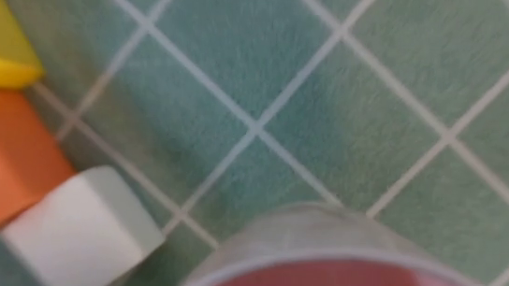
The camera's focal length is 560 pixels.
Relative to the yellow block near (0,59), tell me if the white block near (89,232) is right or left in the image. Right
vertically in the picture, does the yellow block near (0,59) go down or up to reach the white block near (89,232)? Down
Is the measured width of the white block near (89,232) above 0.8 inches? Yes
